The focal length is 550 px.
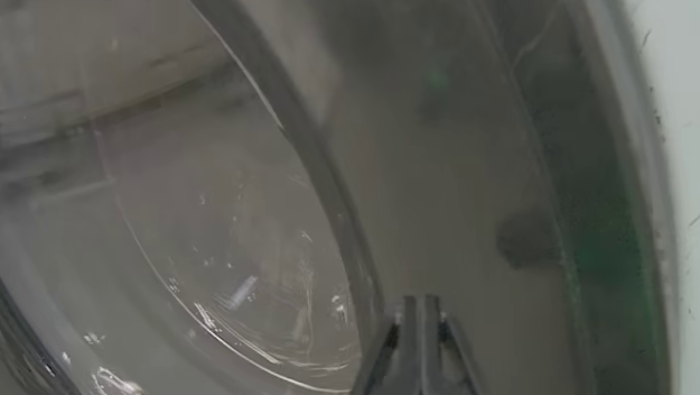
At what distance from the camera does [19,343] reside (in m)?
0.35

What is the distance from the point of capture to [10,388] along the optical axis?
1.150 feet

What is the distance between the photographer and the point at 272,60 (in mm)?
130

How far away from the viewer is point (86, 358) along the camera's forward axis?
1.158 ft

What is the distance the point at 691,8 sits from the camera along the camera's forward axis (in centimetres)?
10.9

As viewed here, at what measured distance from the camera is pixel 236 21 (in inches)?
5.25

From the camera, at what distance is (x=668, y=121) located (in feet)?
0.39
